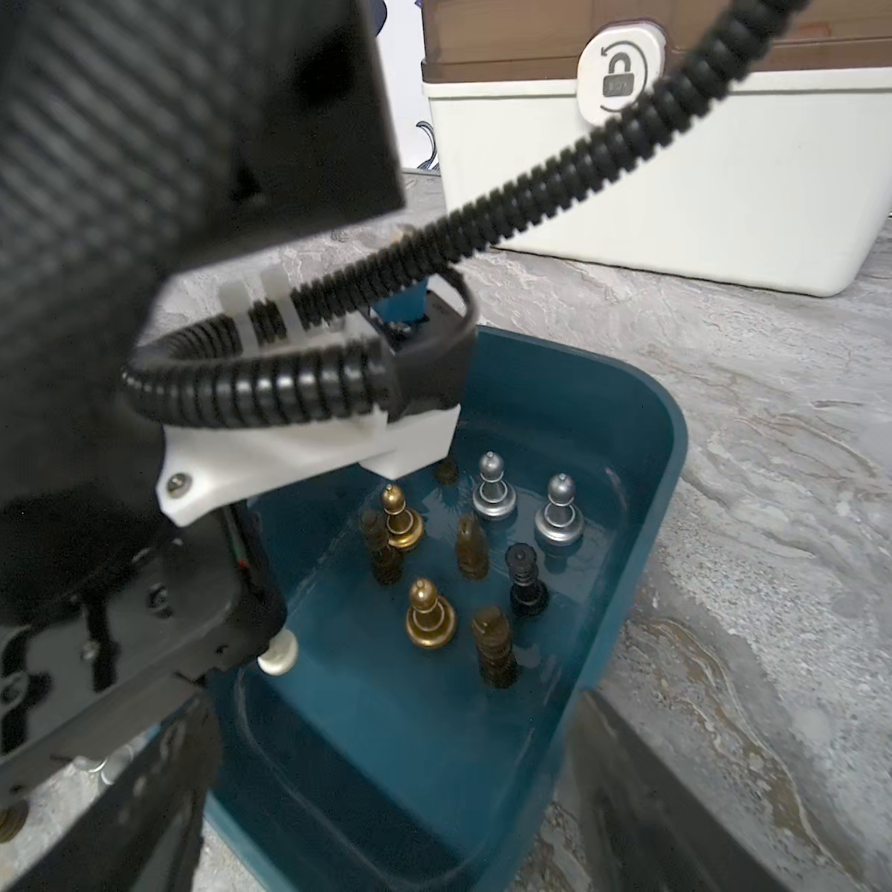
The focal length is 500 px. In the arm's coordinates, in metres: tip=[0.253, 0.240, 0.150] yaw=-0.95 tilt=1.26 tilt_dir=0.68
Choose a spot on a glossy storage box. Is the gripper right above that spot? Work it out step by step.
Glossy storage box: at (391, 766)
Spot straight below the gripper: (464, 851)
Gap right in the picture ~ -0.030 m
Gap up in the picture ~ 0.027 m
Picture right, in the arm's axes = (cos(yaw), sin(yaw)) = (cos(-0.95), sin(-0.95)) = (0.582, -0.813)
Picture up, in the arm's axes = (-sin(yaw), cos(yaw)) = (0.813, 0.582)
Move = gap right * picture right + gap up * picture up = -0.030 * (0.582, -0.813) + 0.027 * (0.813, 0.582) = (0.004, 0.040) m
Target = tip + move = (0.253, 0.240) + (0.004, 0.040) = (0.257, 0.280) m
Length of the move = sqrt(0.004**2 + 0.040**2) = 0.040 m
Lined up (within 0.02 m)? 0.040 >= 0.02, so no
